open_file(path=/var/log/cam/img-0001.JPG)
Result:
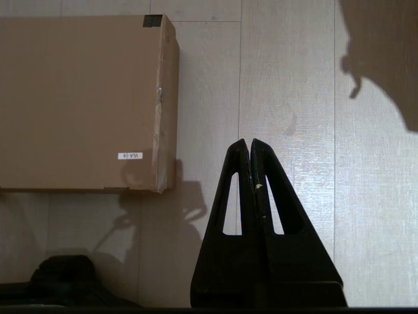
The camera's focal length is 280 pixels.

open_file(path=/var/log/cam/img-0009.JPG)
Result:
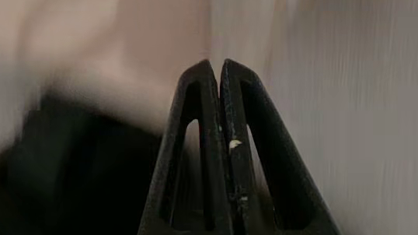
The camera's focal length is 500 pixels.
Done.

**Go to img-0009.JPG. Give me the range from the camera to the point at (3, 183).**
14.4 in

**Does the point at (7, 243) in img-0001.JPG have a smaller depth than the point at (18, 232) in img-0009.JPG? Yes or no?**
No

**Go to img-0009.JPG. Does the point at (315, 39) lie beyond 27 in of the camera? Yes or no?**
No

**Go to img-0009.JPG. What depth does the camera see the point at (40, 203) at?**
13.9 in

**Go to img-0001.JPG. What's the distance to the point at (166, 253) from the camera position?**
22.2 in

